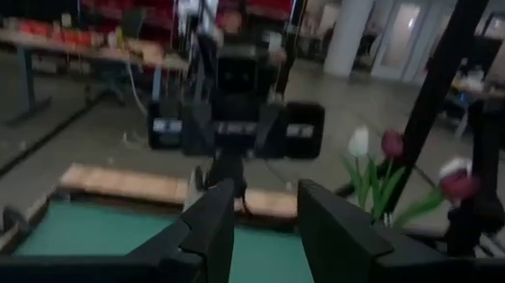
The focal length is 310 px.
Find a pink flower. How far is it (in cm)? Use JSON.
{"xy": [391, 143], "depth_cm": 52.4}
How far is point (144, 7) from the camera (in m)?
3.91
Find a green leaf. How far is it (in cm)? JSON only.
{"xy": [428, 204], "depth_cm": 47.5}
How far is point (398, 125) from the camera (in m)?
4.53
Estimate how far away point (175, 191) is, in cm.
80.5
